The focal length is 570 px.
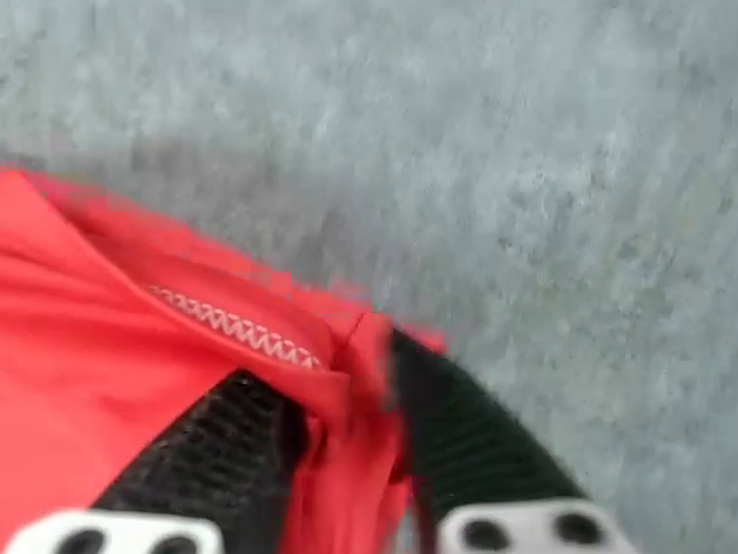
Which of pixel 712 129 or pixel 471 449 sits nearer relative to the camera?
pixel 471 449

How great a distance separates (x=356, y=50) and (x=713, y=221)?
0.350ft

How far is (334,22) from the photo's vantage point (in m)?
0.15

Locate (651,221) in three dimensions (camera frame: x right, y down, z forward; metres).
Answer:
(0.076, -0.015, 0.157)

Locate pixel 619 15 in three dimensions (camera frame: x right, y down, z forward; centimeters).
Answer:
(6.6, -6.9, 15.2)

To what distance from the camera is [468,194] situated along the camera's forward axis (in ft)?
0.51

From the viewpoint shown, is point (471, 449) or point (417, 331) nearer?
point (471, 449)

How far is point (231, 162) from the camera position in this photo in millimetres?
154

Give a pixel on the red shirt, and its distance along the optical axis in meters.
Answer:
[107, 347], 0.138 meters

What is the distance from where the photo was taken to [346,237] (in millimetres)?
156

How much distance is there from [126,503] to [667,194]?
0.483 ft

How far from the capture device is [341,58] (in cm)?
15.2

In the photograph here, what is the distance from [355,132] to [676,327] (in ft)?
0.34

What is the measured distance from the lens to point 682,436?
16.2 centimetres

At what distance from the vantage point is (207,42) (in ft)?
0.50

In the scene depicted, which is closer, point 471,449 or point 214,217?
point 471,449

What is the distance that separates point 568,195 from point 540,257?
1.8 centimetres

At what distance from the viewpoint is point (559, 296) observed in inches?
6.23
